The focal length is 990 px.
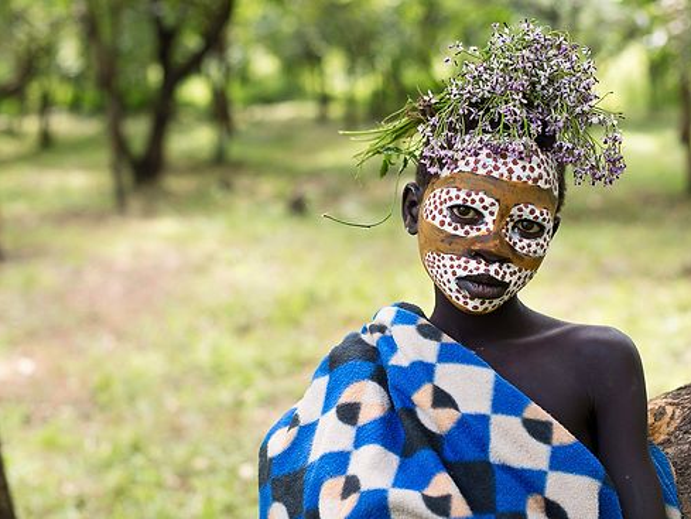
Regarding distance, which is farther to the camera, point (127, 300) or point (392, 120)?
point (127, 300)

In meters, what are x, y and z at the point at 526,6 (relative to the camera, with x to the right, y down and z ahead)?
(2.34, -3.28, 12.82)

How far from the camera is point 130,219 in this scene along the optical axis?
13802 millimetres

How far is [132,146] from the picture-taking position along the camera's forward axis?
2217cm

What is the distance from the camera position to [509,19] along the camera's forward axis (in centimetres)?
1277

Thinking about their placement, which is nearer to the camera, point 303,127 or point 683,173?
point 683,173

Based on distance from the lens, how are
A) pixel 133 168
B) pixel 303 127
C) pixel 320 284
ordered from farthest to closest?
pixel 303 127, pixel 133 168, pixel 320 284

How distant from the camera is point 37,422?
6707 millimetres

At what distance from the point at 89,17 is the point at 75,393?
820 cm

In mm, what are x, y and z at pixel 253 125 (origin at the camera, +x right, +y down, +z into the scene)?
(-2441, -3569, 26383)

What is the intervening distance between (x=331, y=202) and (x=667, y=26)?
6.95 m

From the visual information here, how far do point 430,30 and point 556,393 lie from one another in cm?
1775

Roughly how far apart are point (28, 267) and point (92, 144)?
41.8ft

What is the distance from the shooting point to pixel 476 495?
1.96 meters

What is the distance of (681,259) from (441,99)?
9.15m

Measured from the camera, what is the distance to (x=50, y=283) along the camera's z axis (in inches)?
394

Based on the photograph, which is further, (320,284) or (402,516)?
(320,284)

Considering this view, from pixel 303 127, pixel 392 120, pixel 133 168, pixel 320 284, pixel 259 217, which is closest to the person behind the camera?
pixel 392 120

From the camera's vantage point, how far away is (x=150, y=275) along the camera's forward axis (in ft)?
34.1

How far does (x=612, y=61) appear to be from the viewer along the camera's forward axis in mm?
12002

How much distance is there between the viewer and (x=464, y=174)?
208cm

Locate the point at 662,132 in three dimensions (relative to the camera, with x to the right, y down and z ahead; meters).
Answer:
(7.13, -2.86, 22.26)

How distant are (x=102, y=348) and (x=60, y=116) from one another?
22269mm
